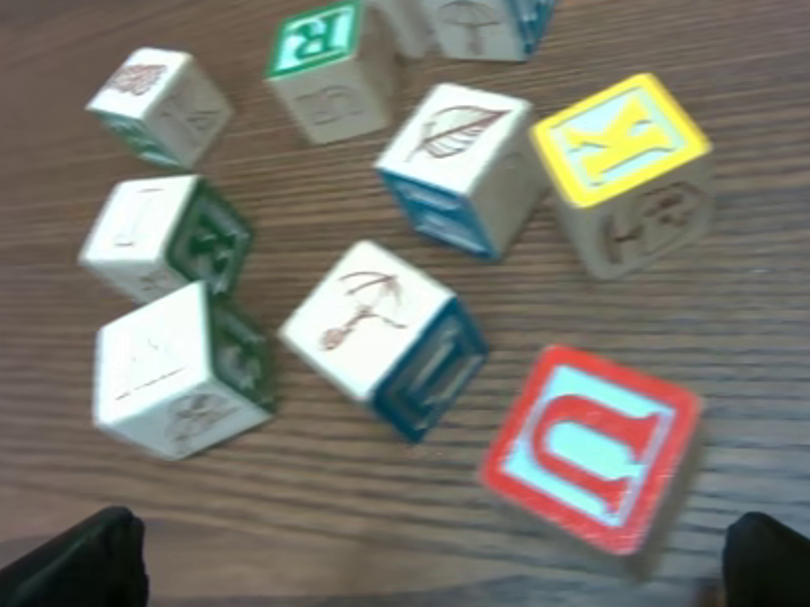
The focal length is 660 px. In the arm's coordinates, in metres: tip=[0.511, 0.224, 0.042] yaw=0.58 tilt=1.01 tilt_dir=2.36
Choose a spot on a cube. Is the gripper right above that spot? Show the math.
Cube: pixel (382, 329)
Spot straight below the gripper: (525, 589)
Gap right in the picture ~ -0.021 m
Gap up in the picture ~ 0.048 m
Picture right, in the arm's axes = (cos(yaw), sin(yaw)) = (cos(0.58), sin(0.58)) = (0.836, 0.548)
Picture up, in the arm's axes = (-sin(yaw), cos(yaw)) = (-0.548, 0.836)
Move = gap right * picture right + gap up * picture up = -0.021 * (0.836, 0.548) + 0.048 * (-0.548, 0.836) = (-0.044, 0.029) m
New position = tip + move = (0.511, 0.224) + (-0.044, 0.029) = (0.467, 0.253) m
Length of the move = sqrt((-0.044)**2 + 0.029**2) = 0.053 m
Lined up (within 0.02 m)? 0.053 >= 0.02, so no
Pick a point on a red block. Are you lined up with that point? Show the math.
Red block: pixel (589, 461)
Spot straight below the gripper: (525, 589)
Gap right in the picture ~ 0.020 m
Gap up in the picture ~ 0.016 m
Picture right, in the arm's axes = (cos(yaw), sin(yaw)) = (cos(0.58), sin(0.58)) = (0.836, 0.548)
Picture up, in the arm's axes = (-sin(yaw), cos(yaw)) = (-0.548, 0.836)
Move = gap right * picture right + gap up * picture up = 0.020 * (0.836, 0.548) + 0.016 * (-0.548, 0.836) = (0.008, 0.024) m
New position = tip + move = (0.511, 0.224) + (0.008, 0.024) = (0.519, 0.248) m
Length of the move = sqrt(0.008**2 + 0.024**2) = 0.025 m
Lined up (within 0.02 m)? 0.025 >= 0.02, so no
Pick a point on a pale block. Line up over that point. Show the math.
Pale block: pixel (183, 390)
Spot straight below the gripper: (525, 589)
Gap right in the picture ~ -0.071 m
Gap up in the picture ~ 0.042 m
Picture right, in the arm's axes = (cos(yaw), sin(yaw)) = (cos(0.58), sin(0.58)) = (0.836, 0.548)
Picture up, in the arm's axes = (-sin(yaw), cos(yaw)) = (-0.548, 0.836)
Move = gap right * picture right + gap up * picture up = -0.071 * (0.836, 0.548) + 0.042 * (-0.548, 0.836) = (-0.082, -0.004) m
New position = tip + move = (0.511, 0.224) + (-0.082, -0.004) = (0.429, 0.220) m
Length of the move = sqrt((-0.082)**2 + (-0.004)**2) = 0.082 m
Lined up to begin with (within 0.02 m)? 0.082 >= 0.02, so no
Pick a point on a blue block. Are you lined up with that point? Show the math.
Blue block: pixel (441, 364)
Spot straight below the gripper: (525, 589)
Gap right in the picture ~ -0.013 m
Gap up in the picture ~ 0.046 m
Picture right, in the arm's axes = (cos(yaw), sin(yaw)) = (cos(0.58), sin(0.58)) = (0.836, 0.548)
Picture up, in the arm's axes = (-sin(yaw), cos(yaw)) = (-0.548, 0.836)
Move = gap right * picture right + gap up * picture up = -0.013 * (0.836, 0.548) + 0.046 * (-0.548, 0.836) = (-0.036, 0.031) m
New position = tip + move = (0.511, 0.224) + (-0.036, 0.031) = (0.475, 0.255) m
Length of the move = sqrt((-0.036)**2 + 0.031**2) = 0.048 m
Lined up (within 0.02 m)? 0.048 >= 0.02, so no
